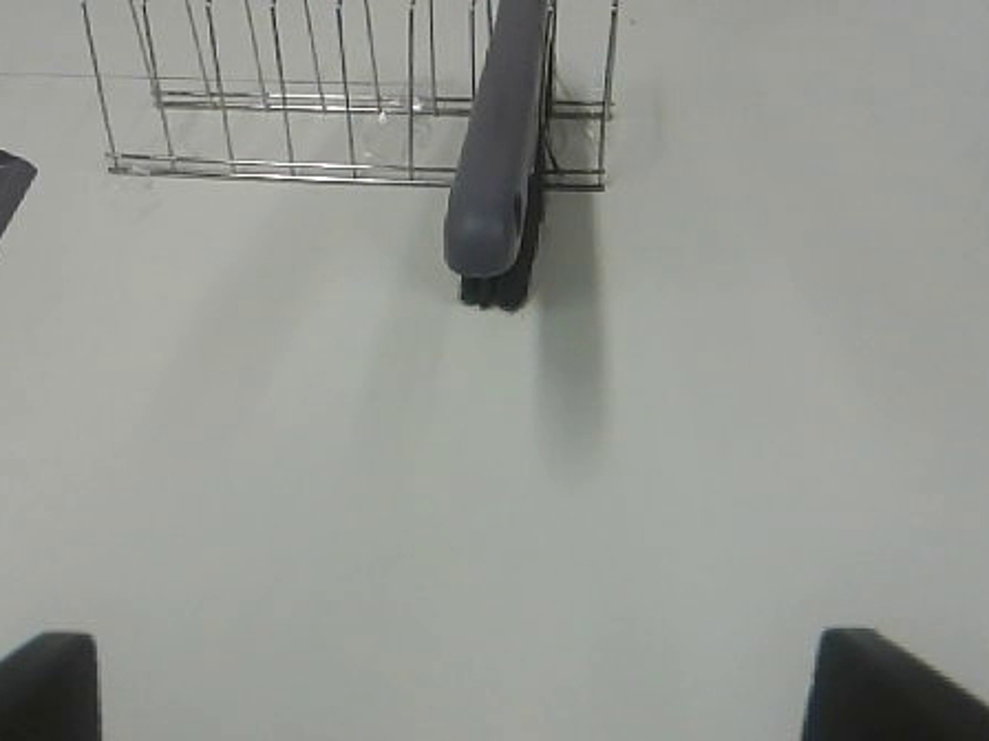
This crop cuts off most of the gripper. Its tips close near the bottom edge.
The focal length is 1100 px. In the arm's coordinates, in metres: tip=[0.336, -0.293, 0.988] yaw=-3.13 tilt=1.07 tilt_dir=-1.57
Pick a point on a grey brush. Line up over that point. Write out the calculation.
Grey brush: pixel (500, 117)
Where the gripper would land: below the image
Offset right in the image ≈ 0.030 m
Offset up in the image ≈ 0.347 m
Image right, in the arm's axes = (cos(yaw), sin(yaw)) = (cos(-3.13), sin(-3.13)) = (-1.000, -0.012)
Image up, in the arm's axes = (-sin(yaw), cos(yaw)) = (0.012, -1.000)
Move = offset right × image right + offset up × image up = 0.030 × (-1.000, -0.012) + 0.347 × (0.012, -1.000) = (-0.026, -0.347) m
Goal = tip + move = (0.336, -0.293) + (-0.026, -0.347) = (0.310, -0.640) m
Distance to move = √((-0.026)² + (-0.347)²) = 0.348 m
Lined up to begin with (within 0.02 m)? 0.348 ≥ 0.02, so no
